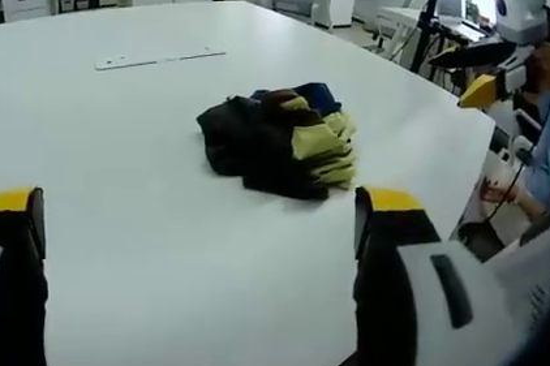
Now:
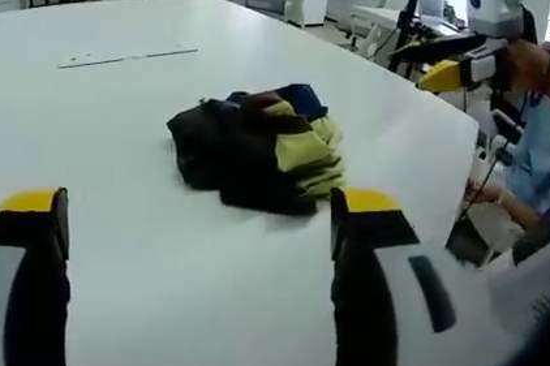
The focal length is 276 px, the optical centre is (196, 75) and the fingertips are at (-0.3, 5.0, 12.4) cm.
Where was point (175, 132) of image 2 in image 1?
[204, 126]
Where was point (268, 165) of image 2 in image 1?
[285, 154]
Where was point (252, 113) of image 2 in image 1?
[271, 108]
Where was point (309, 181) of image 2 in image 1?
[322, 169]
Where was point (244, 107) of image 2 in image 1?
[264, 102]
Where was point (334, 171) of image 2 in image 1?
[345, 160]
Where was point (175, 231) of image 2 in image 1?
[202, 211]
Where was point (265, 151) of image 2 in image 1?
[282, 142]
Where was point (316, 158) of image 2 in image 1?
[328, 148]
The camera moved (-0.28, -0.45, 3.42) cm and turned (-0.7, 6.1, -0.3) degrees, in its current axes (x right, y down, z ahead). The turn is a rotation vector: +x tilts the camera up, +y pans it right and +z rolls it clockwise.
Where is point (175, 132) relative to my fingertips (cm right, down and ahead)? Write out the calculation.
In image 1: (204, 126)
Lens distortion: small
Without the rotation = (204, 126) rotated by (0.7, -6.1, 0.3) degrees = (174, 123)
Disparity in y = 123 − 132 = -9 px, too small to triangulate
Depth ≈ 30.4 cm
Right of the camera = (x − centre x) × depth / focal length = (175 − 196) × 30.4 / 276 = -2.3 cm
Down from the camera = (y − centre y) × depth / focal length = (132 − 75) × 30.4 / 276 = 6.3 cm
From the fingertips = (right, down, depth) − fingertips = (-2.3, 6.3, 30.4) − (-0.3, 5.0, 12.4) = (-2.0, 1.3, 18.0) cm
Would the fingertips close on that exact spot? no
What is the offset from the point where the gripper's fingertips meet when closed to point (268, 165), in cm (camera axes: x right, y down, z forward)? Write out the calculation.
In image 1: (285, 154)
Lens distortion: small
Without the rotation = (285, 154) rotated by (0.7, -6.1, 0.3) degrees = (253, 149)
Disparity in y = 149 − 165 = -16 px
Pixels from centre = 149 − 75 = 74 px
Depth = (focal length × move down − pixels from centre × move ahead) / disparity = (276 × (-0.45) − 74 × 3.42) / (-16) = (-124.2 − 253.08) / (-16) = -377.28 / (-16) = 23.6 cm
Right of the camera ≈ 6.6 cm
Down from the camera ≈ 8.2 cm
From the fingertips = (right, down, depth) − fingertips = (6.6, 8.2, 23.6) − (-0.3, 5.0, 12.4) = (6.9, 3.2, 11.2) cm
Would the fingertips close on that exact spot? no
